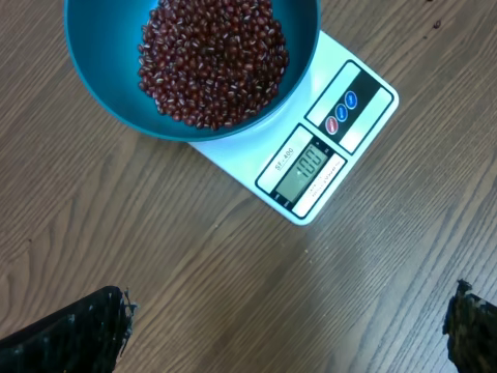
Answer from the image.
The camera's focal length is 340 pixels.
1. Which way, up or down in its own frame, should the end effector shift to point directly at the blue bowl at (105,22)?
up
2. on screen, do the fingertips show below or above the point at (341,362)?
above
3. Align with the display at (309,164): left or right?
right
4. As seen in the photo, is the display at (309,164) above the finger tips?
yes
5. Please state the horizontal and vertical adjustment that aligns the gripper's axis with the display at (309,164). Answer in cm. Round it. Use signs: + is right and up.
2, -4
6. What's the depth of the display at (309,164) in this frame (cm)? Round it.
30
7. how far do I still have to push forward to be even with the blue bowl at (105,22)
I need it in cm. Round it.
21
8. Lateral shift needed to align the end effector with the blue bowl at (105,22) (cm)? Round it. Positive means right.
-14
